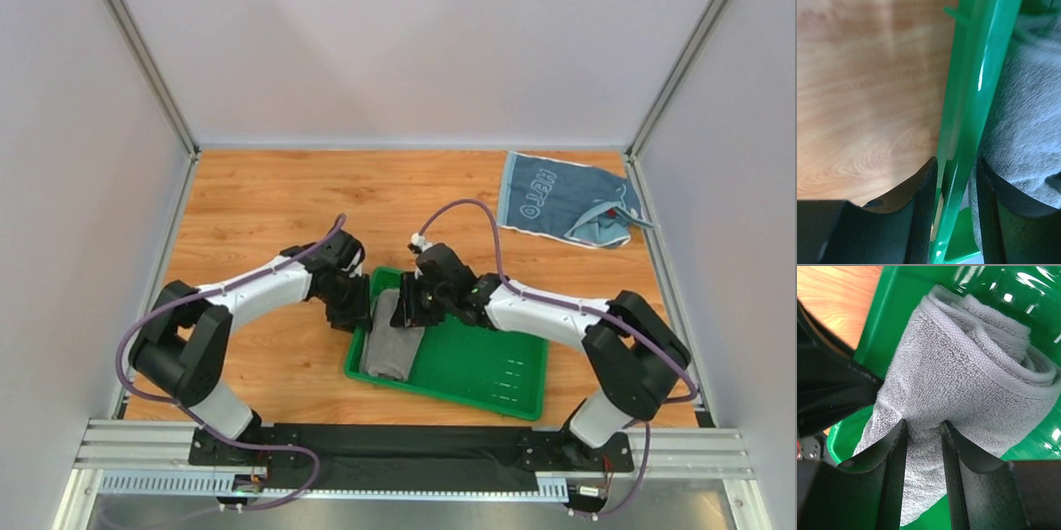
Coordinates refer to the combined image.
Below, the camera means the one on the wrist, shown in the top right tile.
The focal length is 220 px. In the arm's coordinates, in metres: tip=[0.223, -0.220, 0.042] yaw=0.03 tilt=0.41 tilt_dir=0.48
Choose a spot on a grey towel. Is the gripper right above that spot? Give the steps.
Grey towel: pixel (1053, 110)
Going straight down, the gripper lands at: (945, 141)
Error right in the image ≈ 0.038 m
Error up in the image ≈ 0.054 m
Image right, in the arm's axes = (cos(yaw), sin(yaw)) = (cos(0.03), sin(0.03)) = (1.000, 0.030)
Image up, in the arm's axes = (-sin(yaw), cos(yaw)) = (-0.030, 1.000)
Move = error right * image right + error up * image up = 0.038 * (1.000, 0.030) + 0.054 * (-0.030, 1.000) = (0.036, 0.055) m
New position = tip + move = (0.223, -0.220) + (0.036, 0.055) = (0.259, -0.165) m
Distance to move = sqrt(0.036^2 + 0.055^2) = 0.066 m
Lined up (within 0.02 m)? 0.066 >= 0.02, so no
